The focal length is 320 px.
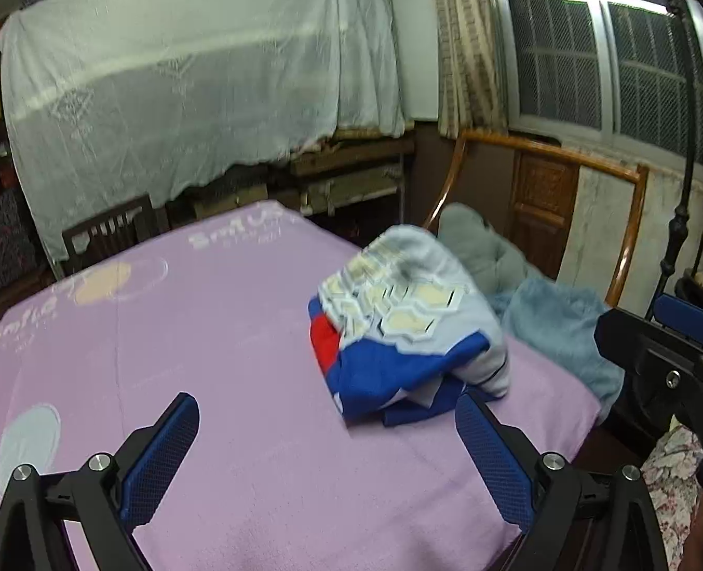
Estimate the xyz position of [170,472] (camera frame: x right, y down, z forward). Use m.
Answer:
(-0.055, 0.058, 0.075)

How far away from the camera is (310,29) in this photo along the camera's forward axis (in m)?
1.08

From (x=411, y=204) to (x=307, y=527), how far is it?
1.71 m

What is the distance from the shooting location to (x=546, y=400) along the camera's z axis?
0.26 m

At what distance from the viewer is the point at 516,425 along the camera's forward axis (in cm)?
24.1

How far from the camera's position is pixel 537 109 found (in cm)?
104.3

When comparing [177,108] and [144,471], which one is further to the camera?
[177,108]

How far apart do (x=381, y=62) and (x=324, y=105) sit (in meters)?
0.41

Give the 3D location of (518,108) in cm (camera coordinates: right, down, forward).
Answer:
(74.5, -78.0, 110.7)

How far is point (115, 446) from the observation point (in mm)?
221

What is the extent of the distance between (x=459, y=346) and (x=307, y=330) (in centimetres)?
19.9

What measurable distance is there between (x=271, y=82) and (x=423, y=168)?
0.87 metres

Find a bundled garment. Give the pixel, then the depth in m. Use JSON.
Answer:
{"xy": [405, 324], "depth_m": 0.292}

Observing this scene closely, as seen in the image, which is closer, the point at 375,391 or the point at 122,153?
the point at 375,391

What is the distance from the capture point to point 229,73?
101.1cm

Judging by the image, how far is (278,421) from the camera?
10.47 inches

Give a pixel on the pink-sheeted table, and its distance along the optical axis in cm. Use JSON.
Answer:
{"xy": [181, 346], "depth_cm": 35.7}

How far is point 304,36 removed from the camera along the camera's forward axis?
108.7 cm
